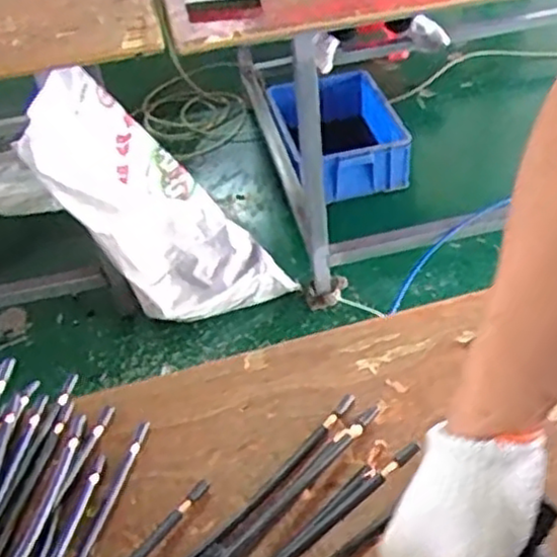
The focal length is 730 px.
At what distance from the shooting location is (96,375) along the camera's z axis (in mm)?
1698

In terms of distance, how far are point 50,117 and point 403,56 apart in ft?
5.47

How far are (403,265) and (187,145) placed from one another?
86.7 cm

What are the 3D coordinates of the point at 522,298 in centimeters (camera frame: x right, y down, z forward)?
(13.4, 1.1, 39.4)

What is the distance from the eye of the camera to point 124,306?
71.92 inches

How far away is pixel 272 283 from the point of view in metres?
1.89

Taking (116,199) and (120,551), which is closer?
(120,551)

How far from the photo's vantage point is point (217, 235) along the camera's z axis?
1.82 m

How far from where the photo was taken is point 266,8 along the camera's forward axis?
1.40 metres

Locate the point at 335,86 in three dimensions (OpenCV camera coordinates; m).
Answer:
(0.193, -0.639, 2.466)

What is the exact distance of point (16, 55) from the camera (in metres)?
1.28

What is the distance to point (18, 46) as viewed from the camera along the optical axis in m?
1.30

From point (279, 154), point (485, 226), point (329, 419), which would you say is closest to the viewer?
point (329, 419)

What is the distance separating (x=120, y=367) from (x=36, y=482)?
112.3 centimetres

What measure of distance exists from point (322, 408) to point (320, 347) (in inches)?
3.11

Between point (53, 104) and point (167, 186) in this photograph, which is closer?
point (53, 104)

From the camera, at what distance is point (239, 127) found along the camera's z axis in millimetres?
2544

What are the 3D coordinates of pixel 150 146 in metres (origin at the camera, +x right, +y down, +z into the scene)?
(-0.300, -0.309, 1.746)

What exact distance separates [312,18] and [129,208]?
0.61 m

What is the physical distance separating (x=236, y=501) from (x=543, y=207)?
0.36 meters

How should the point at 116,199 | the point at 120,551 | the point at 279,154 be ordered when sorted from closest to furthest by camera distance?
the point at 120,551 < the point at 116,199 < the point at 279,154

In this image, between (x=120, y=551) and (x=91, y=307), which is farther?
(x=91, y=307)

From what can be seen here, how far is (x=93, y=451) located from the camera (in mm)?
657
